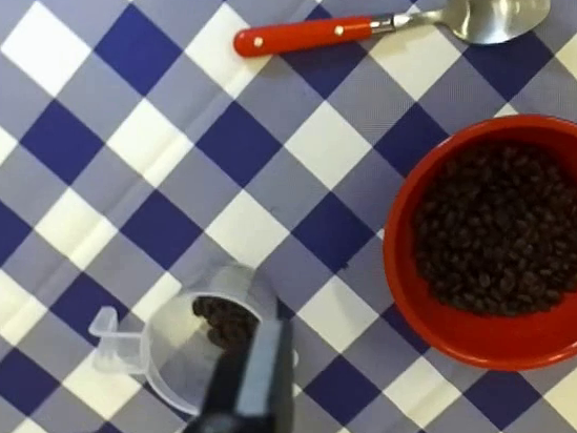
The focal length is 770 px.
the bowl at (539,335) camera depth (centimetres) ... 50
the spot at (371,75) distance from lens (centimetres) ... 50
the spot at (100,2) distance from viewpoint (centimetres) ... 51
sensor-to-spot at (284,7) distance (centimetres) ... 50
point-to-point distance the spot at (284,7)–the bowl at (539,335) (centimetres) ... 27
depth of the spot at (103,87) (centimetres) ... 52
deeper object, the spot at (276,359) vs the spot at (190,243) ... spot at (190,243)
